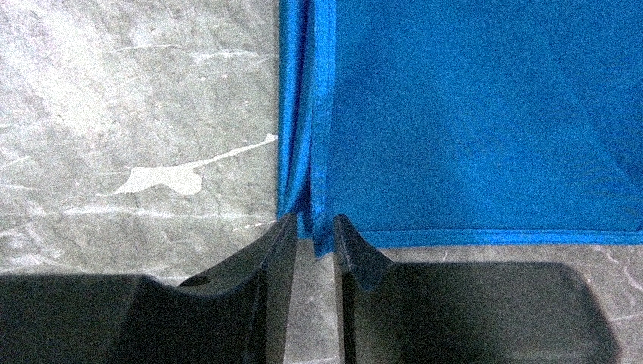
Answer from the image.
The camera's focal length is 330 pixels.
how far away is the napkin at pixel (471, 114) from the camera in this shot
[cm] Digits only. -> 17
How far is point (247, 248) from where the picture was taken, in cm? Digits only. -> 10
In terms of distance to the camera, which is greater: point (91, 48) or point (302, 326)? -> point (302, 326)
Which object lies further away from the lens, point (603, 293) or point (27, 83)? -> point (603, 293)
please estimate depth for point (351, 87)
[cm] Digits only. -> 15
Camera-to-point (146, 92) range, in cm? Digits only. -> 13
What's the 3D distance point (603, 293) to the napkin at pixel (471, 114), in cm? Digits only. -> 18
